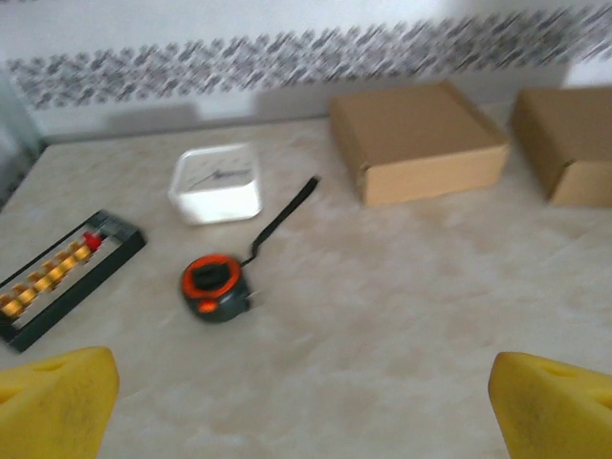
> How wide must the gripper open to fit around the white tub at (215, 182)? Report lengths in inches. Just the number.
3.6
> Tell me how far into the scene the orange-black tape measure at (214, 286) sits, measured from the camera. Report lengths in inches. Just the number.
11.7
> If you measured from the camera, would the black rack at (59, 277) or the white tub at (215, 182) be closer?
black rack
